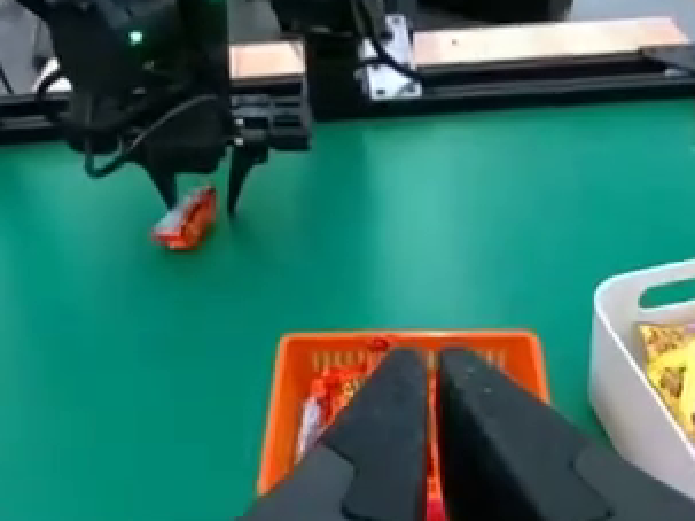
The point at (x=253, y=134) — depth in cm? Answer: 57.9 cm.
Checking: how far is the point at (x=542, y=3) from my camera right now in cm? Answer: 256.8 cm.
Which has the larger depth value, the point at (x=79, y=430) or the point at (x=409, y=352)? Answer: The point at (x=79, y=430).
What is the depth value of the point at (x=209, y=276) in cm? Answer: 58.2 cm.
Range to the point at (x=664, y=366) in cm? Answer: 41.9 cm.
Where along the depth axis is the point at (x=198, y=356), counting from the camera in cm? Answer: 52.0 cm.
